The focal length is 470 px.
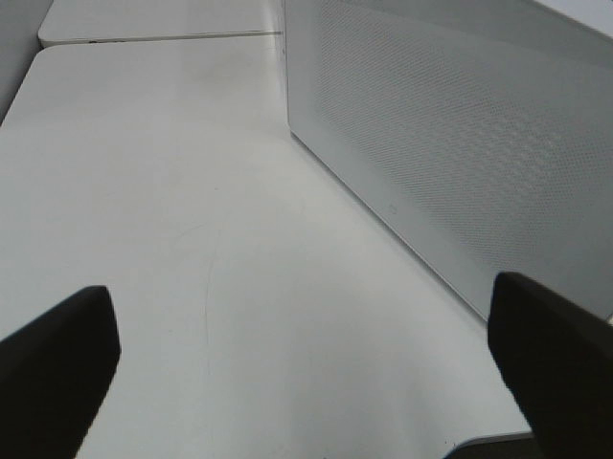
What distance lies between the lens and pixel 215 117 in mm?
576

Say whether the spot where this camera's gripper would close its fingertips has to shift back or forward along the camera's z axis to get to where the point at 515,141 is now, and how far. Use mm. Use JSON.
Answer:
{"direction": "forward", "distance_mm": 163}

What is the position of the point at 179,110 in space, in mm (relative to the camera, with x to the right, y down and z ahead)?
(-154, -122, 585)

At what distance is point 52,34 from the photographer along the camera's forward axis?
27.65 inches

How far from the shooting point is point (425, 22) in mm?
305

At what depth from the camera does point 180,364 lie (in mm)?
370

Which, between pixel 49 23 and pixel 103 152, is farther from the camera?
pixel 49 23

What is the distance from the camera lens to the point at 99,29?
714 mm

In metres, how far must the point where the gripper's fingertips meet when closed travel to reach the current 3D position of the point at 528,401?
0.053

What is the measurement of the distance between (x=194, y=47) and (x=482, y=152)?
1.643 feet

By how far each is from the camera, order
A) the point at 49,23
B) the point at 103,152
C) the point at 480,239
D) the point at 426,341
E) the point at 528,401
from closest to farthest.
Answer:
1. the point at 528,401
2. the point at 480,239
3. the point at 426,341
4. the point at 103,152
5. the point at 49,23

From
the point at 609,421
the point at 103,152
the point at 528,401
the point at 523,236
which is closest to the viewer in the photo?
the point at 609,421

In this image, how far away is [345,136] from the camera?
0.447 m

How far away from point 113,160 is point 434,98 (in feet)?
1.185

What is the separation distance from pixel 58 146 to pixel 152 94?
5.18 inches

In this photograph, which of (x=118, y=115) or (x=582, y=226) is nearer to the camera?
(x=582, y=226)

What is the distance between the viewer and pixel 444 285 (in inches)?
16.45

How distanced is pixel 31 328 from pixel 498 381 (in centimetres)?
35.1

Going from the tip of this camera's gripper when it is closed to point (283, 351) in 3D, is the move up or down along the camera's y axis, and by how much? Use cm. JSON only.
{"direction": "down", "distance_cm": 8.2}

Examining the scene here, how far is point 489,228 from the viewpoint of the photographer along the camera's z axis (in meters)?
0.333

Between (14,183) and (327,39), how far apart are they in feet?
1.175

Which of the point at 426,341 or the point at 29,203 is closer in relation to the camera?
the point at 426,341

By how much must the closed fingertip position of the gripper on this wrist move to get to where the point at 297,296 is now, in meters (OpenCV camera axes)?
(-0.006, 0.045, 0.289)

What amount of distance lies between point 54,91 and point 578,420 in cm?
67.0

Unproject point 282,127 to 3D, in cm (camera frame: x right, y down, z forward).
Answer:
(-2.7, -9.7, 56.2)

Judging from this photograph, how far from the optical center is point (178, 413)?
1.134 feet

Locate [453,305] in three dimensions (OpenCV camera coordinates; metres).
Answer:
(0.127, 0.083, 0.404)
